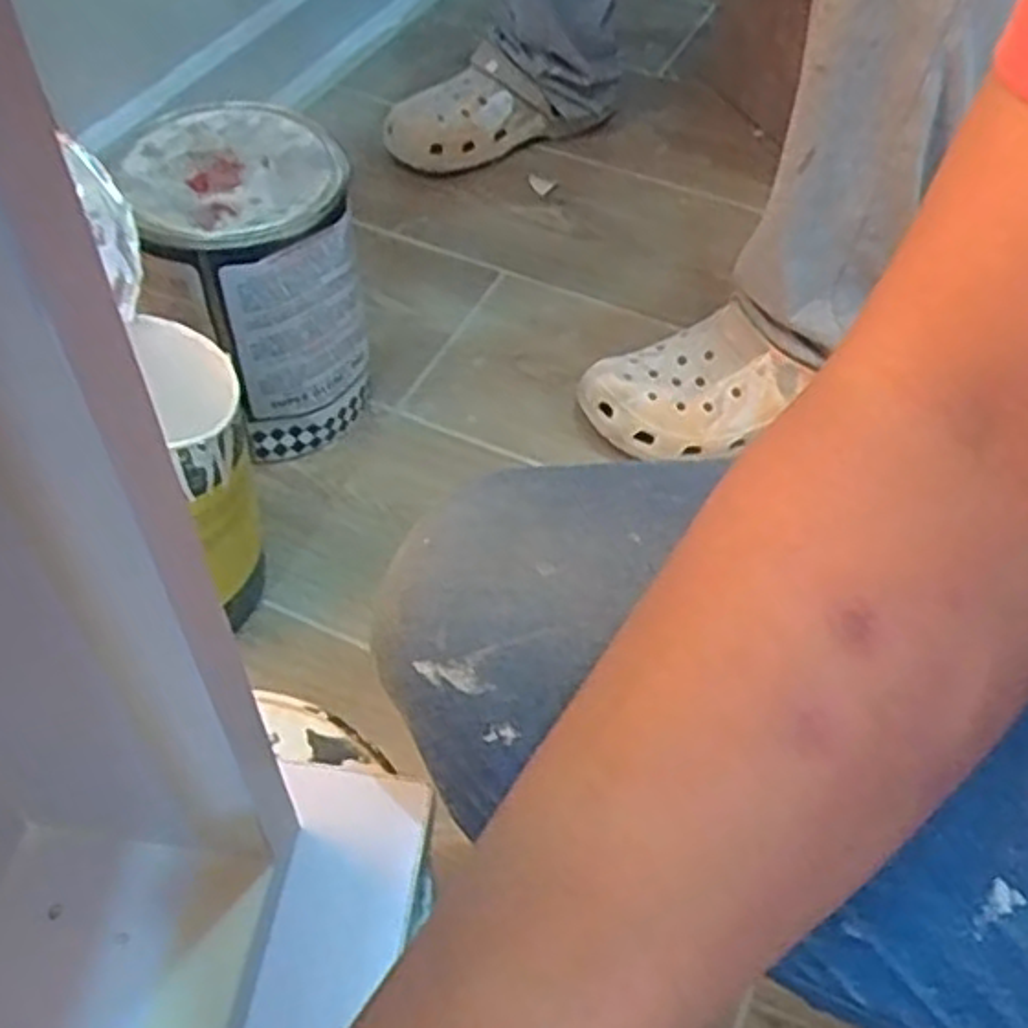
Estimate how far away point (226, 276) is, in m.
0.686
